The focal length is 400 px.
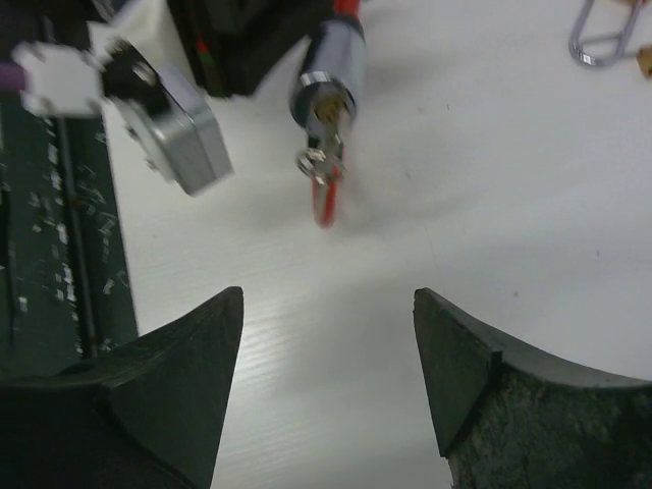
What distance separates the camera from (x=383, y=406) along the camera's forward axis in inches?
11.76

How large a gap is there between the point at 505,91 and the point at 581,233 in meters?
0.139

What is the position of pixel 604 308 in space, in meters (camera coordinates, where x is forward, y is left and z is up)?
(0.316, -0.220, -0.047)

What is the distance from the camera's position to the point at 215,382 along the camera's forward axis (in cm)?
11.5

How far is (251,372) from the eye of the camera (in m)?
0.301

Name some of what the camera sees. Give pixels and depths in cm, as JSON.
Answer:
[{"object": "small key", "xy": [324, 162], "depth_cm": 13.8}]

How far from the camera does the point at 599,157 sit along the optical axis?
0.340 m

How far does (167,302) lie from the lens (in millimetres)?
310

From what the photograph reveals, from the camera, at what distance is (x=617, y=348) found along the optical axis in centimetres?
31.0

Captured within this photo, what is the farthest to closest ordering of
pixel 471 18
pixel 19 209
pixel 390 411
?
pixel 471 18 → pixel 19 209 → pixel 390 411

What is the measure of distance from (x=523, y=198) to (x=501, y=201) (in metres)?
0.019

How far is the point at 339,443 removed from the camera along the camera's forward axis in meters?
0.293

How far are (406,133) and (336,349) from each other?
7.44 inches

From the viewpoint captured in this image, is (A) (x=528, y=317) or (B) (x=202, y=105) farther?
(A) (x=528, y=317)

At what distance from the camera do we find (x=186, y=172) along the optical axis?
0.158 meters

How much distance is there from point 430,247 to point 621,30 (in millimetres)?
277

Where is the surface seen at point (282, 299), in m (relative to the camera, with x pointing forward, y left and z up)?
(0.312, 0.037, -0.039)

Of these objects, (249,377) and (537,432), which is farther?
(249,377)
